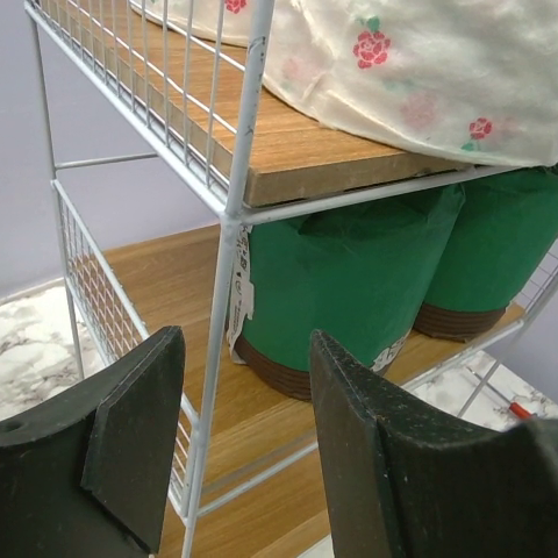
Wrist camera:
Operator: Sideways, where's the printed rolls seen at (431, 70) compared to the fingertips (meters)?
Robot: right 0.046
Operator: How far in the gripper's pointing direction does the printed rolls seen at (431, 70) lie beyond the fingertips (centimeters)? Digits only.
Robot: 2.5
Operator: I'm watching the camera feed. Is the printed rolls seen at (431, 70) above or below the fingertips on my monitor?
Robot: above
